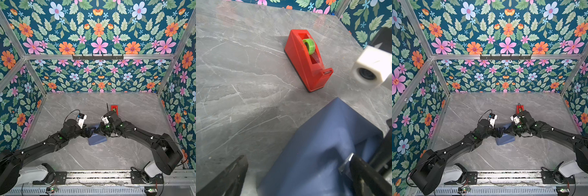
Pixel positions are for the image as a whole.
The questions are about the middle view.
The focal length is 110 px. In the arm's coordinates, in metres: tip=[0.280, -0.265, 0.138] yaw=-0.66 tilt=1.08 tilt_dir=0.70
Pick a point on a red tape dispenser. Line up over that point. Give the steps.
Red tape dispenser: at (308, 61)
Spot straight below the gripper: (297, 162)
Error right in the image ≈ 0.049 m
Error up in the image ≈ 0.218 m
Image right, in the arm's axes = (cos(yaw), sin(yaw)) = (cos(-0.66), sin(-0.66)) = (0.790, -0.613)
Image up, in the arm's axes = (-sin(yaw), cos(yaw)) = (0.613, 0.790)
Move = error right × image right + error up × image up = 0.049 × (0.790, -0.613) + 0.218 × (0.613, 0.790) = (0.172, 0.142) m
Goal = tip + move = (0.280, -0.265) + (0.172, 0.142) = (0.452, -0.123) m
Distance to move = √(0.172² + 0.142²) = 0.223 m
Lined up before moving (within 0.02 m)? 0.223 ≥ 0.02, so no
